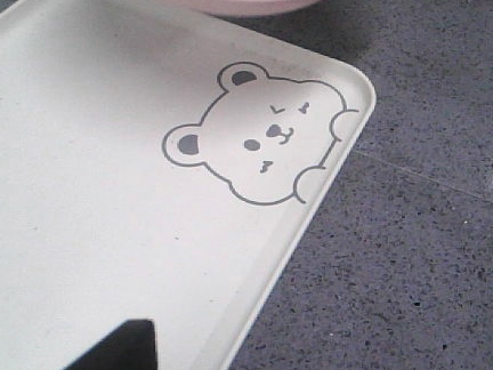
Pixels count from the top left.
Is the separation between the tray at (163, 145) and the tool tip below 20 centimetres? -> no
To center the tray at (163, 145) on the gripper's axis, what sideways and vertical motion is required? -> left by 9.6 centimetres, then down by 2.2 centimetres
